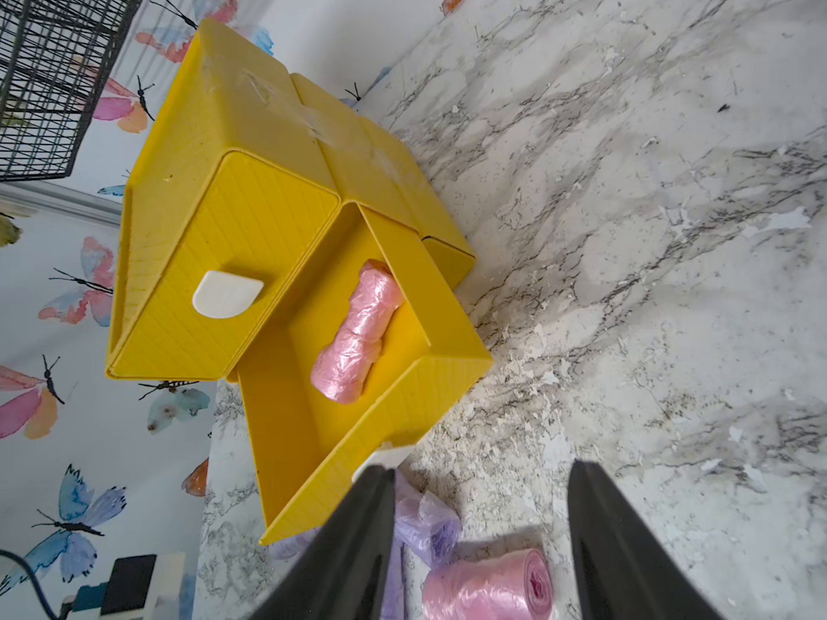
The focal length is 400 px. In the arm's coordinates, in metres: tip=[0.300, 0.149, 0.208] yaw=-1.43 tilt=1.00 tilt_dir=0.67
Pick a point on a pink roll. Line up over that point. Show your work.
Pink roll: pixel (492, 589)
Spot straight below the gripper: (674, 449)
Error right in the image ≈ -0.119 m
Error up in the image ≈ -0.084 m
Image right, in the arm's axes = (cos(yaw), sin(yaw)) = (cos(-1.43), sin(-1.43)) = (0.140, -0.990)
Image up, in the arm's axes = (-sin(yaw), cos(yaw)) = (0.990, 0.140)
Move = error right × image right + error up × image up = -0.119 × (0.140, -0.990) + (-0.084) × (0.990, 0.140) = (-0.100, 0.106) m
New position = tip + move = (0.300, 0.149) + (-0.100, 0.106) = (0.200, 0.255) m
Length of the move = √((-0.100)² + 0.106²) = 0.146 m
Already lined up (within 0.02 m)? 0.146 ≥ 0.02, so no
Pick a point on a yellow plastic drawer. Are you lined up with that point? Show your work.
Yellow plastic drawer: pixel (316, 437)
Spot straight below the gripper: (674, 449)
Error right in the image ≈ -0.249 m
Error up in the image ≈ 0.002 m
Image right, in the arm's axes = (cos(yaw), sin(yaw)) = (cos(-1.43), sin(-1.43)) = (0.140, -0.990)
Image up, in the arm's axes = (-sin(yaw), cos(yaw)) = (0.990, 0.140)
Move = error right × image right + error up × image up = -0.249 × (0.140, -0.990) + 0.002 × (0.990, 0.140) = (-0.033, 0.247) m
New position = tip + move = (0.300, 0.149) + (-0.033, 0.247) = (0.267, 0.396) m
Length of the move = √((-0.033)² + 0.247²) = 0.249 m
Lined up (within 0.02 m)? 0.249 ≥ 0.02, so no
